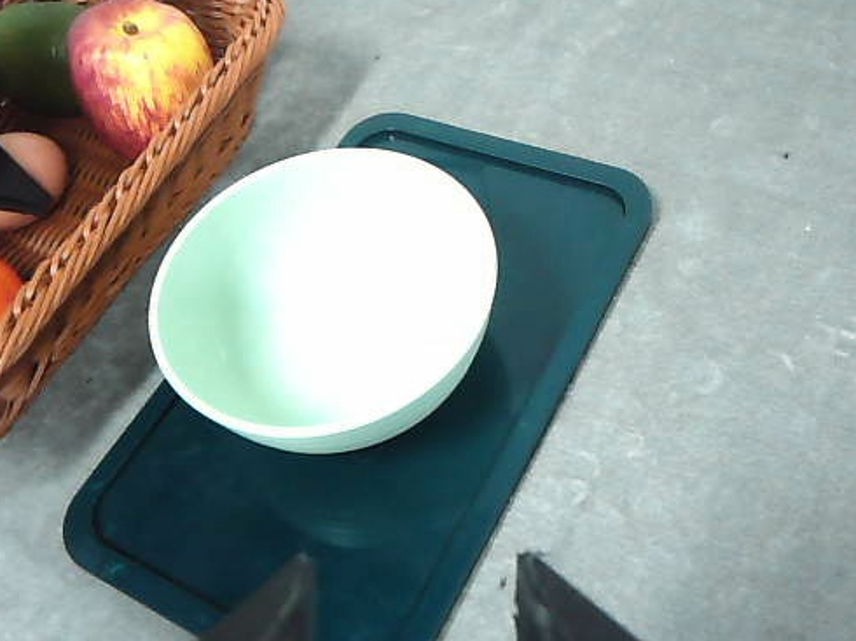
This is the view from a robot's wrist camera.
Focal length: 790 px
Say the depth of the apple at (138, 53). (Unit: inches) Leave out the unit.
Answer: 14.3
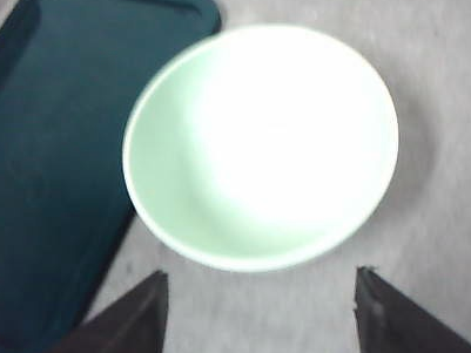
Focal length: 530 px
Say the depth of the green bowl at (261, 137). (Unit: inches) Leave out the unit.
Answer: 12.9
